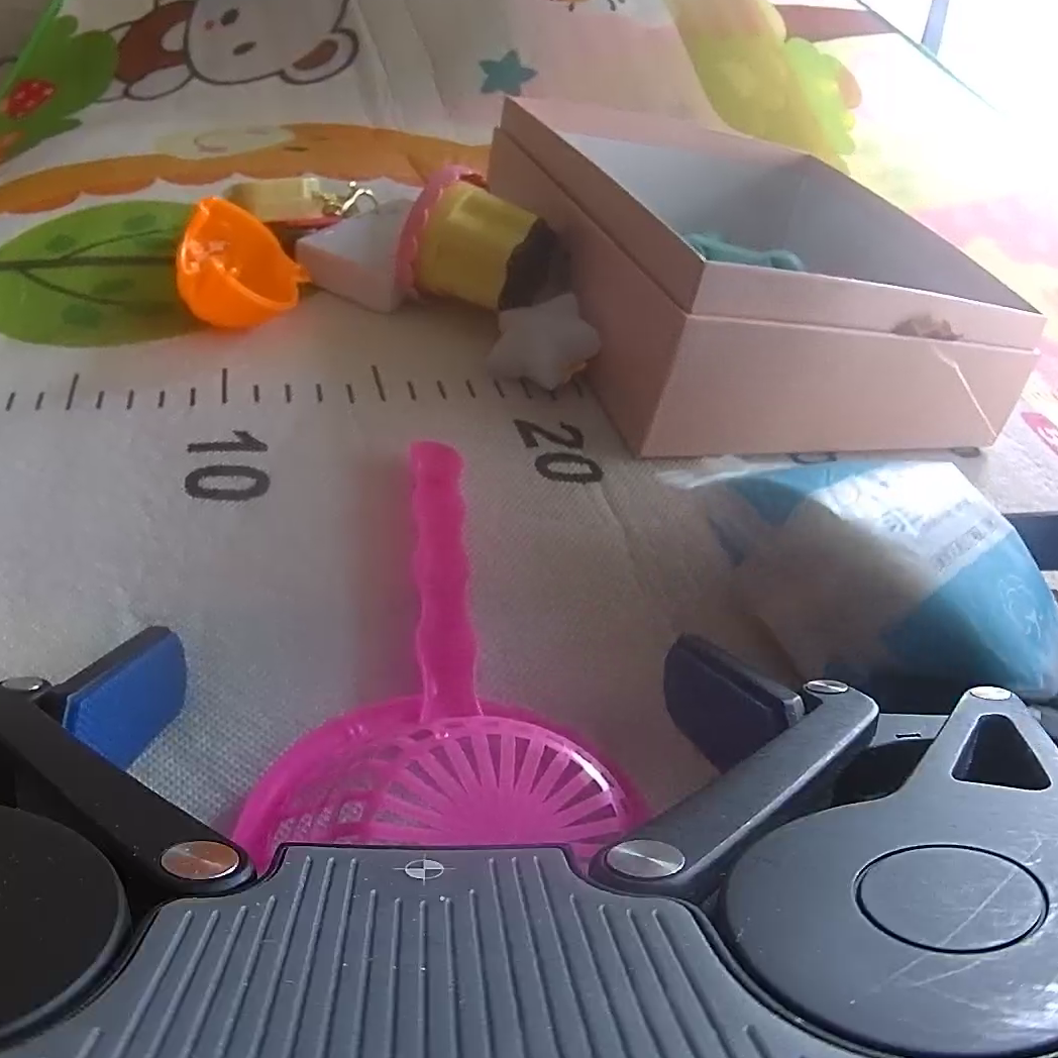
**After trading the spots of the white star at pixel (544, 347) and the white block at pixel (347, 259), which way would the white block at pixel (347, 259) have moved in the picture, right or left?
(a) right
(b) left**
(a) right

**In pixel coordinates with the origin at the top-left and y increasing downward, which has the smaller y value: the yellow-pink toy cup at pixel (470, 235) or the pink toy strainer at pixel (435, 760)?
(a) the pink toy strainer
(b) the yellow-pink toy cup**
(b) the yellow-pink toy cup

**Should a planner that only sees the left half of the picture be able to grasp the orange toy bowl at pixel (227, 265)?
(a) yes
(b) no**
(a) yes

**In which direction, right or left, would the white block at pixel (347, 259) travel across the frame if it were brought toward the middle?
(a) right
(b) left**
(a) right

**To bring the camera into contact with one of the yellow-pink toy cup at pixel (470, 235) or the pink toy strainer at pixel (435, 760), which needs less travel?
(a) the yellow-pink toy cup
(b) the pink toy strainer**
(b) the pink toy strainer

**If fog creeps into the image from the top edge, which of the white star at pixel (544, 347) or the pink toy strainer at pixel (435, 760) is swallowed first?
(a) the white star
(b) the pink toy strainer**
(a) the white star

